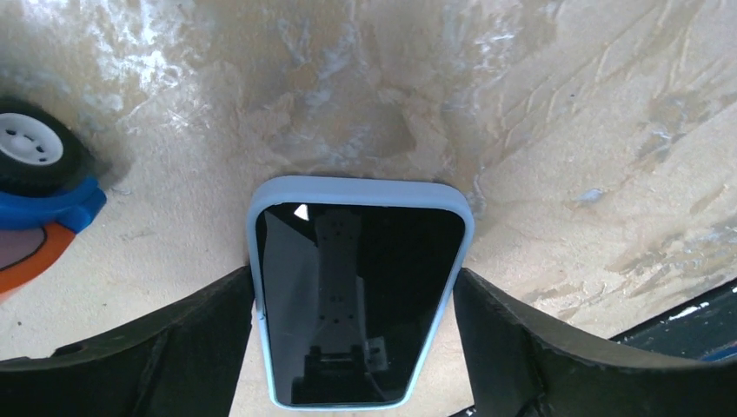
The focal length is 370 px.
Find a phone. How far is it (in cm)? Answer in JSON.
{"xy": [359, 242], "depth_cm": 12.7}
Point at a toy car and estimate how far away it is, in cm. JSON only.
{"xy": [52, 195], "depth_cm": 9.4}
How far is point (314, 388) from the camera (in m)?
0.18
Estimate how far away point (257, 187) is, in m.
0.12
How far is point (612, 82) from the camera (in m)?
0.11
